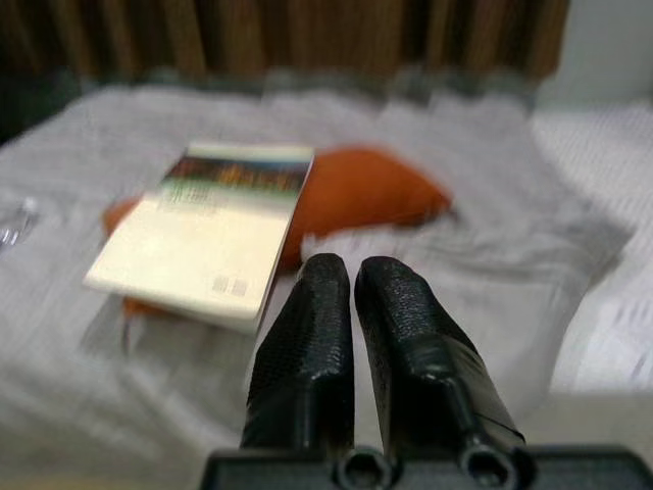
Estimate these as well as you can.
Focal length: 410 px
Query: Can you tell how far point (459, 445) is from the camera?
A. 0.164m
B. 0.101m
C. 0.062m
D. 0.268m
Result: C.
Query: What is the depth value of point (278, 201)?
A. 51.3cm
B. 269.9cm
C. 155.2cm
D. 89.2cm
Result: A.
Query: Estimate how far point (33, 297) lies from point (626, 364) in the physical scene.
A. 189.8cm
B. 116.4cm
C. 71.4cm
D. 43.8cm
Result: C.
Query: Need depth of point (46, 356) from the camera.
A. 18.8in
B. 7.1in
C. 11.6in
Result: A.
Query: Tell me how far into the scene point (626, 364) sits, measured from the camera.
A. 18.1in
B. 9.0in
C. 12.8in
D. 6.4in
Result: A.
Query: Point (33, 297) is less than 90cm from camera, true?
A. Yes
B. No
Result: A.
